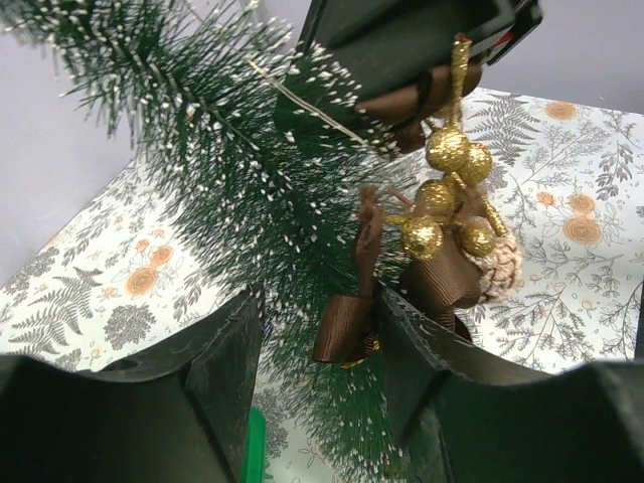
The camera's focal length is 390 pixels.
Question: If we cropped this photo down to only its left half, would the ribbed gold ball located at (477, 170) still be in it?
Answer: no

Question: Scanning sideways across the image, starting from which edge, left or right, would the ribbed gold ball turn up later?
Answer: left

